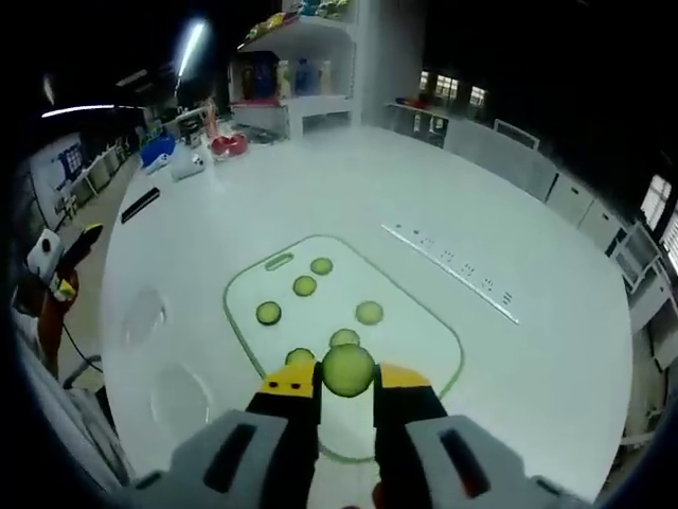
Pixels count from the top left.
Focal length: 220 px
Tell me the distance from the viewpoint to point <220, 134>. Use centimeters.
92.0cm
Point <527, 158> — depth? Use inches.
22.9in
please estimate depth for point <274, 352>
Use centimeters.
21.8cm
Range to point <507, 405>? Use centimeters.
17.0cm
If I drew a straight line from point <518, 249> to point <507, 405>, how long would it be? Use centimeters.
32.0cm
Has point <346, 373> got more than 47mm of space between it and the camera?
Yes
